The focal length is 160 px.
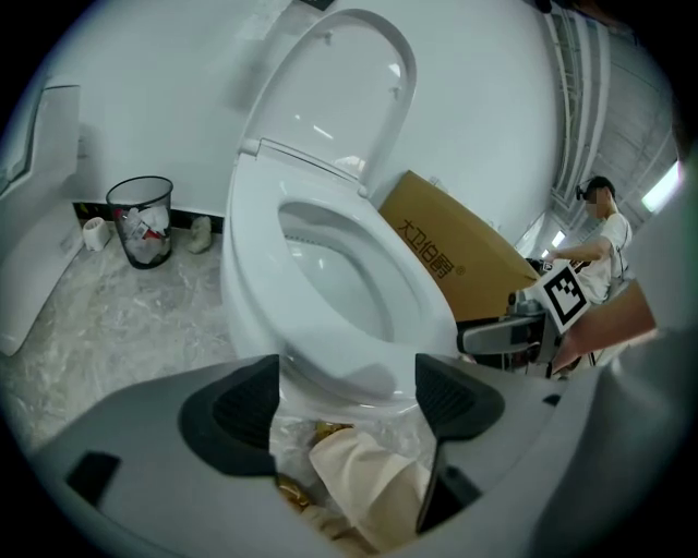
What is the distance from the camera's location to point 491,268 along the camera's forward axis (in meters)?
0.448

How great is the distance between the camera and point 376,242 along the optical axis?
36.8 centimetres

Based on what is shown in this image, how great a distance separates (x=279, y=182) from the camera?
0.861ft

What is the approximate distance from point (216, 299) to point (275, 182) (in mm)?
469

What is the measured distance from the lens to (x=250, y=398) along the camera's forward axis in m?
0.074

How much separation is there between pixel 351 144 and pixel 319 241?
0.302 meters

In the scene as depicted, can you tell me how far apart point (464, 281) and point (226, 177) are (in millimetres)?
995

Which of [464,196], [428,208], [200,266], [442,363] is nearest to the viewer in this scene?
[442,363]

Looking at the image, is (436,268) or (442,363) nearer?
(442,363)

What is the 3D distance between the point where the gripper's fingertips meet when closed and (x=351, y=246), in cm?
34.2

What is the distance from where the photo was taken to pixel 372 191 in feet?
1.579

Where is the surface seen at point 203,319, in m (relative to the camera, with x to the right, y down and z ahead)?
(-0.462, 0.134, 0.412)

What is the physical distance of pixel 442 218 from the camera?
23.57 inches

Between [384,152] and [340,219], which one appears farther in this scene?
[384,152]

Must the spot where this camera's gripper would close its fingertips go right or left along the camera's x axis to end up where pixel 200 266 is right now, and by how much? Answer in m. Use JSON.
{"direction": "left", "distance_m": 0.587}

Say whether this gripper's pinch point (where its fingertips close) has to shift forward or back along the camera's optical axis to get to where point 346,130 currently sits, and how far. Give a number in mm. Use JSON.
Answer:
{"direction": "forward", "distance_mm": 254}

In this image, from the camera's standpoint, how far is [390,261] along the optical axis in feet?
1.124

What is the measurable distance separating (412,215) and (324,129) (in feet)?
1.732

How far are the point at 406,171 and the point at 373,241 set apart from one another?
0.677 m

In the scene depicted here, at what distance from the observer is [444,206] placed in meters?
0.591

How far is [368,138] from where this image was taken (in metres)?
0.405

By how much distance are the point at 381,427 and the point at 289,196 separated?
2.411ft

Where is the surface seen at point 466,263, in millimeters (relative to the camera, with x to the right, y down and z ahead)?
(420, -52, 518)

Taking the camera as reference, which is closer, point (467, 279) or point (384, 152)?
point (384, 152)

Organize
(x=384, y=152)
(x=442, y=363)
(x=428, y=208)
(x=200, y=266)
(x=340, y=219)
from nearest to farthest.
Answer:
(x=442, y=363) → (x=340, y=219) → (x=384, y=152) → (x=200, y=266) → (x=428, y=208)

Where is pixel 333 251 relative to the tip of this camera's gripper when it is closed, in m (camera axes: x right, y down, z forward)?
(-0.052, -0.126, 0.337)

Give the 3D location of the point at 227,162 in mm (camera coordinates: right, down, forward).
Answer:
(-467, -442, 468)
